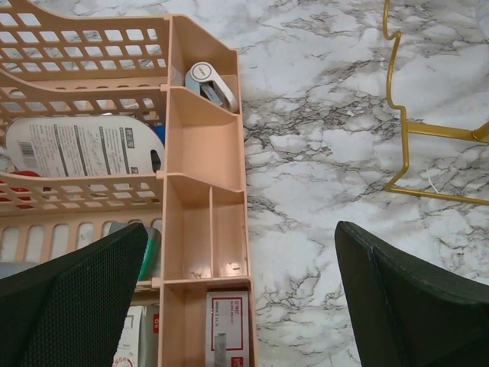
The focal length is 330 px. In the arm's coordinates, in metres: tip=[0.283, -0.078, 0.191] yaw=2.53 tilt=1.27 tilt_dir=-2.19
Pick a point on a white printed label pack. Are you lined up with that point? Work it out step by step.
White printed label pack: at (82, 146)
Spot straight below the gripper: (240, 278)
Offset right in the image ≈ -0.146 m
Offset up in the image ≈ 0.111 m
Image right, in the arm's axes = (cos(yaw), sin(yaw)) = (cos(2.53), sin(2.53)) = (-0.819, 0.574)
Image up, in the arm's axes = (-sin(yaw), cos(yaw)) = (-0.574, -0.819)
Move = offset right × image right + offset up × image up = -0.146 × (-0.819, 0.574) + 0.111 × (-0.574, -0.819) = (0.056, -0.175) m
Target = tip + move = (0.283, -0.078) + (0.056, -0.175) = (0.339, -0.253) m
Length of the move = √(0.056² + (-0.175)²) = 0.184 m
Lined up (within 0.02 m)? 0.184 ≥ 0.02, so no
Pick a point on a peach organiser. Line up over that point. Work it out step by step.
Peach organiser: at (205, 146)
Spot straight below the gripper: (240, 278)
Offset right in the image ≈ -0.037 m
Offset up in the image ≈ 0.126 m
Image right, in the arm's axes = (cos(yaw), sin(yaw)) = (cos(2.53), sin(2.53)) = (-0.819, 0.574)
Image up, in the arm's axes = (-sin(yaw), cos(yaw)) = (-0.574, -0.819)
Move = offset right × image right + offset up × image up = -0.037 × (-0.819, 0.574) + 0.126 × (-0.574, -0.819) = (-0.042, -0.124) m
Target = tip + move = (0.283, -0.078) + (-0.042, -0.124) = (0.241, -0.202) m
Length of the move = √((-0.042)² + (-0.124)²) = 0.131 m
Lined up already (within 0.02 m)? 0.131 ≥ 0.02, so no
